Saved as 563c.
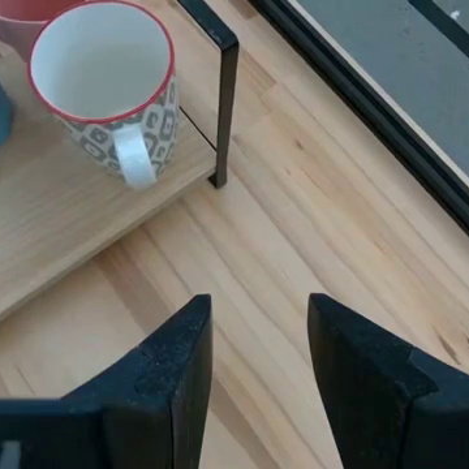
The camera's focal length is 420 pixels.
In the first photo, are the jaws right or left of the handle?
Right.
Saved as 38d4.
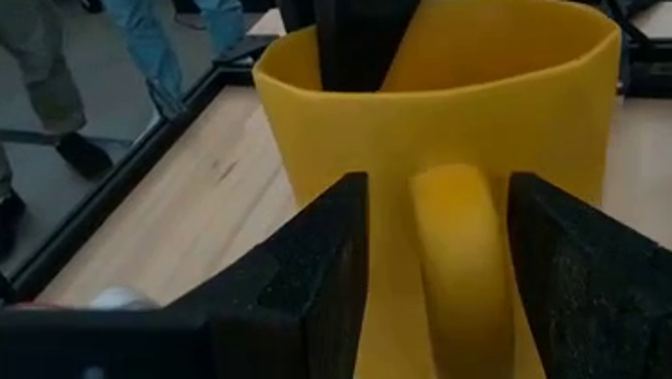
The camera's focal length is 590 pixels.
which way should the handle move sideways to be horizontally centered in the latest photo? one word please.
Left.
